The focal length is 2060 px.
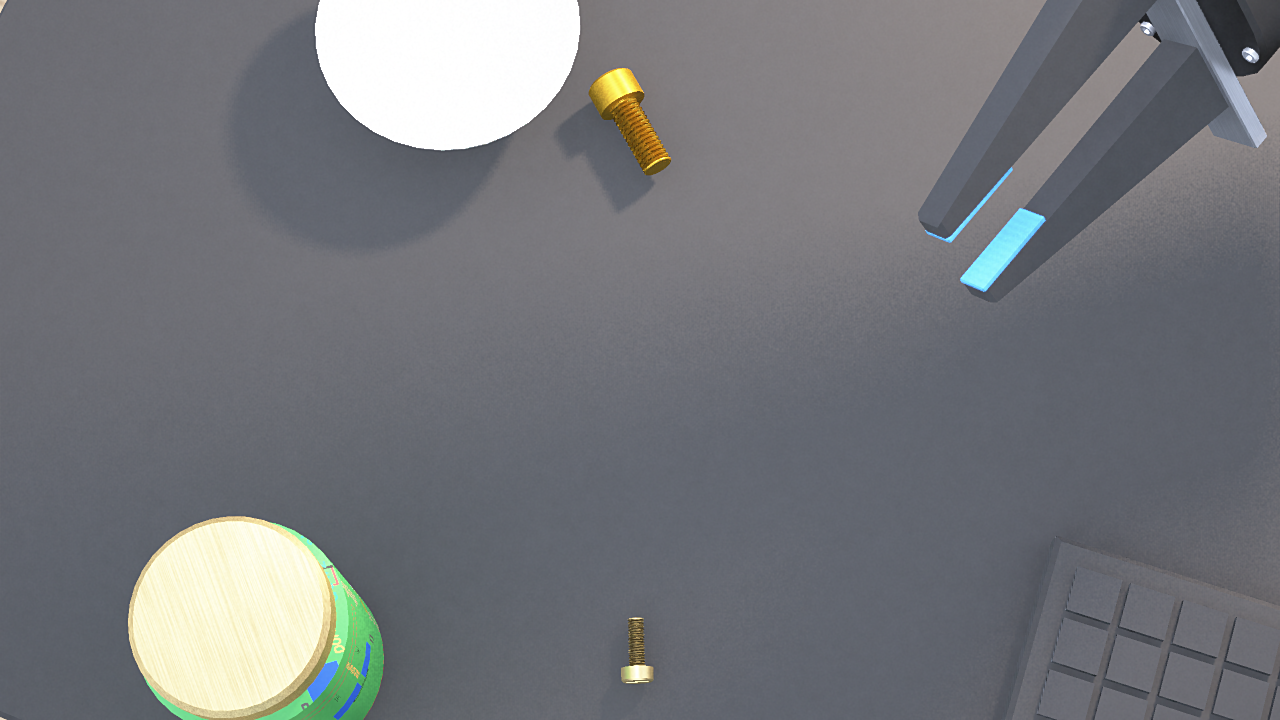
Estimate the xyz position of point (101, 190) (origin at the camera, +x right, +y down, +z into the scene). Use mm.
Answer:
(-206, -65, 786)

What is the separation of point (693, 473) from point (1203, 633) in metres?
0.19

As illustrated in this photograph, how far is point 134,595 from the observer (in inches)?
24.86

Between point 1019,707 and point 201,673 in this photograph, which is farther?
point 1019,707

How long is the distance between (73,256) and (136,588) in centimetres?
19.2

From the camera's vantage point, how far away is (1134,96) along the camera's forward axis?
0.60 meters

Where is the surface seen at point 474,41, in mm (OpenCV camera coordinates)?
(-64, -123, 797)

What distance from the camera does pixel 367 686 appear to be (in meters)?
0.70

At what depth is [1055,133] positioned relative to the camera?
787 millimetres

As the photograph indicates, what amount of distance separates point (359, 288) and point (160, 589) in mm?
177

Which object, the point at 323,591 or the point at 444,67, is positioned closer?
the point at 323,591

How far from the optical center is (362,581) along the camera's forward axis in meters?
0.74

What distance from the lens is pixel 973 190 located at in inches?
22.33

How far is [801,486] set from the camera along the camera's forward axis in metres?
0.75

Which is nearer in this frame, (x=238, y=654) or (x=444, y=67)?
(x=238, y=654)

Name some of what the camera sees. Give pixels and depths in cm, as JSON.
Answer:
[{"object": "bolt", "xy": [636, 656], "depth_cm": 72.4}]

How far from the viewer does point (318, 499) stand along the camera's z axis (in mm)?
751

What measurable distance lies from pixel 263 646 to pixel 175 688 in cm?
2.9
